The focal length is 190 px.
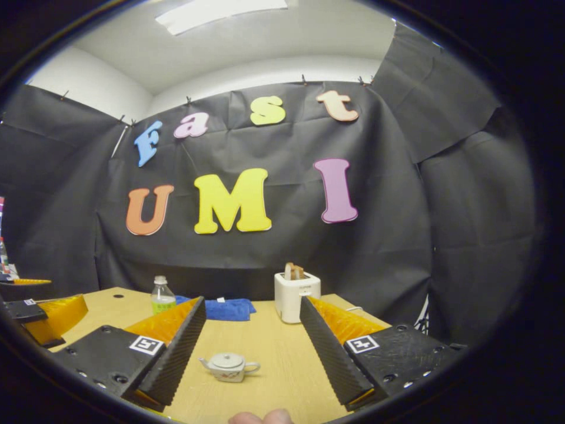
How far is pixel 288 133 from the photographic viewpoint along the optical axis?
88.9 centimetres

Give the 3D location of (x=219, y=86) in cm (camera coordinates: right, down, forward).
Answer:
(-62.1, -159.1, 154.8)

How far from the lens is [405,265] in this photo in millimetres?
645

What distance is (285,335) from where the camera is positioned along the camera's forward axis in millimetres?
409

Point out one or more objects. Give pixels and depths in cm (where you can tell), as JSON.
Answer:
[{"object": "bottle", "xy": [162, 295], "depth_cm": 32.1}, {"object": "small pale teapot", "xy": [229, 367]}]

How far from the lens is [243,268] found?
728 millimetres

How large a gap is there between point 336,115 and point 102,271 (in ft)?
5.668

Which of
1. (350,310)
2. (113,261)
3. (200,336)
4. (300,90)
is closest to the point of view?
(200,336)

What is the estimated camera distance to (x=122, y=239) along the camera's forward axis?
73.7cm

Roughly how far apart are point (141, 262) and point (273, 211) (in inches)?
28.57

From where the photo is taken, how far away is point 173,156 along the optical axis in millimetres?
890

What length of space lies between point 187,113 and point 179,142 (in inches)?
12.57

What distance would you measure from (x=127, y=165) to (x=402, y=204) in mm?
1589

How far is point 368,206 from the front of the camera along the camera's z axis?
74.4 centimetres

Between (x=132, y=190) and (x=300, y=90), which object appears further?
(x=300, y=90)

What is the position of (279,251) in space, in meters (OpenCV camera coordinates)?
(-0.010, 0.180, 0.741)

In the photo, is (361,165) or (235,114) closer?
(361,165)

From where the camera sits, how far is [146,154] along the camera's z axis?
0.911m
